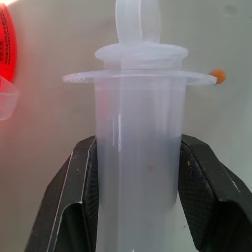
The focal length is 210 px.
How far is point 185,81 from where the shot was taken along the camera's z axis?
8.0 centimetres

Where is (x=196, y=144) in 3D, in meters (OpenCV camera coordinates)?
(0.025, 0.007, 0.077)

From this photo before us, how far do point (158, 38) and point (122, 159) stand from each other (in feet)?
0.158

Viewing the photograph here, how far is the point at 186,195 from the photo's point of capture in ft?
0.252

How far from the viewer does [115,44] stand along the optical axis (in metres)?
0.077

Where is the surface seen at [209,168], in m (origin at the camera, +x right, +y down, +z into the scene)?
(0.026, 0.014, 0.068)

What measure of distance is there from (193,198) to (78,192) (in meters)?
0.039

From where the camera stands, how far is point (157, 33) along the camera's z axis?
80mm

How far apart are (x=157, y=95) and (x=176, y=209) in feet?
0.159

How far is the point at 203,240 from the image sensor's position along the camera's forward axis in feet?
0.216

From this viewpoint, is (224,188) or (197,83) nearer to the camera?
(224,188)

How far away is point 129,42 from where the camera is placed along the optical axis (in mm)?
76

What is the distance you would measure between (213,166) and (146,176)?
0.080 ft

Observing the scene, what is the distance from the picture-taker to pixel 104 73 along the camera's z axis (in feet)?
0.245

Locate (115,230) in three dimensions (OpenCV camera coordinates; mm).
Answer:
(-4, 43, 85)

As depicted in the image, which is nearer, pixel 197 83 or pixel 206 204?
pixel 206 204

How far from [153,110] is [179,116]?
1.1cm

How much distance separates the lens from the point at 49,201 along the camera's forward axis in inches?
2.30

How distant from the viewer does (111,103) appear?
7.8 centimetres

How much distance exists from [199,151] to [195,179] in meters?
0.010
